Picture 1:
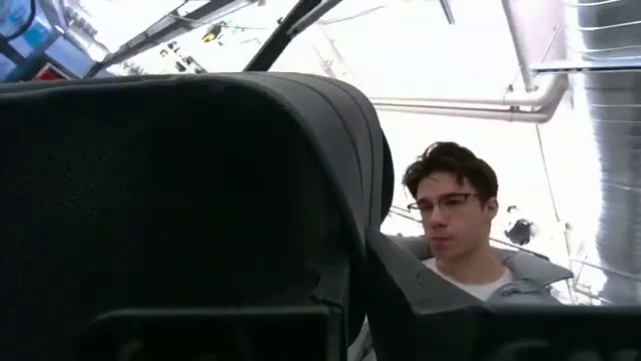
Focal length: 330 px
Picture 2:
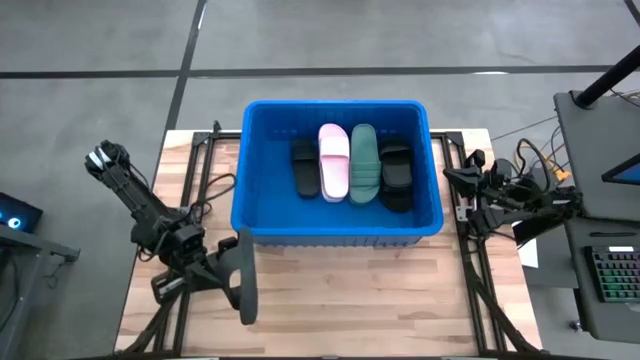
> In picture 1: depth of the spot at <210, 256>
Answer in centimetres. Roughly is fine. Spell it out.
Thirteen centimetres.
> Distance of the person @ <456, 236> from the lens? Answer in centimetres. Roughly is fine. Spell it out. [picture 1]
Fifty-nine centimetres.
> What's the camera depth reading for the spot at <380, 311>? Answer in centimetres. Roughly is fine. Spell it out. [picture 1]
Eight centimetres.
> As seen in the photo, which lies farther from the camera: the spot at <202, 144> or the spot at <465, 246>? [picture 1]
The spot at <465, 246>.
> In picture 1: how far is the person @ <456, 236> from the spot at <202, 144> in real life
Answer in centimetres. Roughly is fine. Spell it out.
Fifty-six centimetres.
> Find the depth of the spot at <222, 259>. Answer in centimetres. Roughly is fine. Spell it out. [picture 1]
Thirteen centimetres.
